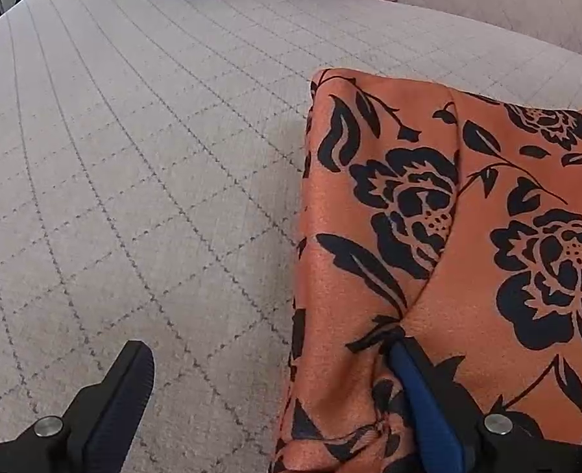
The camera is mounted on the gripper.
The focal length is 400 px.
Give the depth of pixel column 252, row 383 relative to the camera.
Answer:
roughly 14.5 centimeters
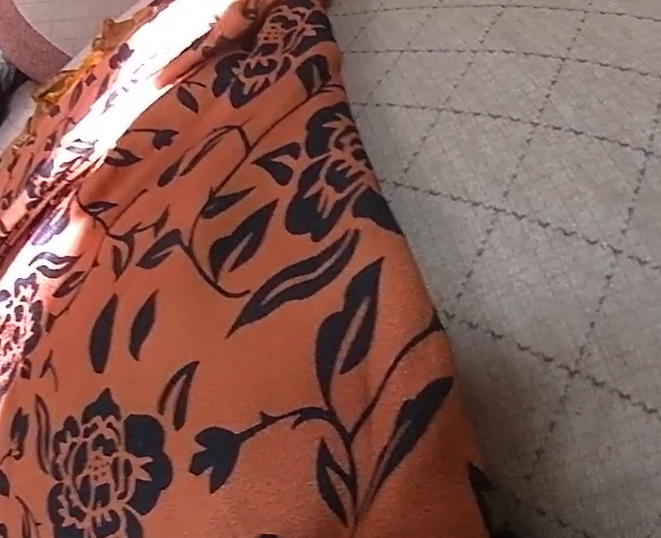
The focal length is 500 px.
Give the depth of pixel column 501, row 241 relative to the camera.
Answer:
roughly 14.0 centimeters
